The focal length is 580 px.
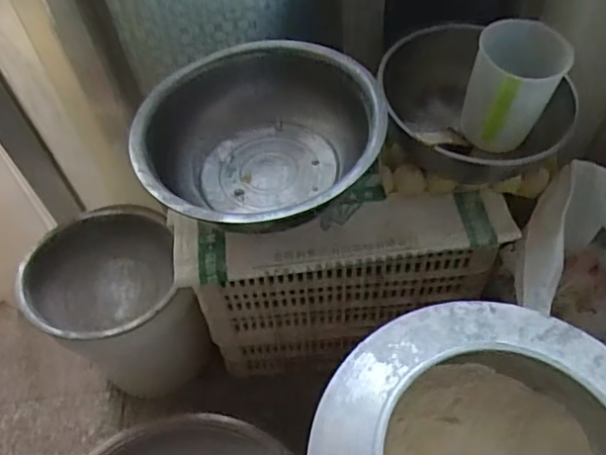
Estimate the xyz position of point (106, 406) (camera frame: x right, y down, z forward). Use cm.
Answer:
(-44.9, 40.8, 132.9)

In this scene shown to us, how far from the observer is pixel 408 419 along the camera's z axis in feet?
2.455

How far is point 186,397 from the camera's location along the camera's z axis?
1.334 metres

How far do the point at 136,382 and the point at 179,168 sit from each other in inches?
25.36

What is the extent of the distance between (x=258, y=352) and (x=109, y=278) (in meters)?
0.328

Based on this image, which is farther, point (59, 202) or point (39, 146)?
point (59, 202)

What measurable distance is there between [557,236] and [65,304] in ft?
2.855

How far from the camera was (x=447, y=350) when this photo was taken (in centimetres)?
58.8

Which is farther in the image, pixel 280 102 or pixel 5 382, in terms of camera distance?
pixel 5 382

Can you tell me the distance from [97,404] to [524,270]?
3.247ft

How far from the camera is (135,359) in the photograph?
1.250 meters

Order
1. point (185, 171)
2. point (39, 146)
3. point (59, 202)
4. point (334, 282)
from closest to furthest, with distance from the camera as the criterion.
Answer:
point (185, 171) → point (334, 282) → point (39, 146) → point (59, 202)

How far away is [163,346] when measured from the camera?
49.15 inches

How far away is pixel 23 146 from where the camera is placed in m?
1.087

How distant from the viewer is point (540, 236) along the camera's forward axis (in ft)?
2.723

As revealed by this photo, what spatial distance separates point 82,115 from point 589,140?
0.920 meters

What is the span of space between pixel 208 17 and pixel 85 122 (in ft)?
1.088

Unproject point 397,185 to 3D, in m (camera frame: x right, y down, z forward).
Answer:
(0.146, -0.065, 0.896)

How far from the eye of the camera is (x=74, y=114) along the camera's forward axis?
3.536 feet

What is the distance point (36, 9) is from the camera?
91.6 cm

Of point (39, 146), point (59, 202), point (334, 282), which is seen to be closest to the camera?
point (334, 282)

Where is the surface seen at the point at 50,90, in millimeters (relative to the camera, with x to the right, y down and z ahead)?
(-443, -241, 1022)

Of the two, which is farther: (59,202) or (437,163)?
(59,202)
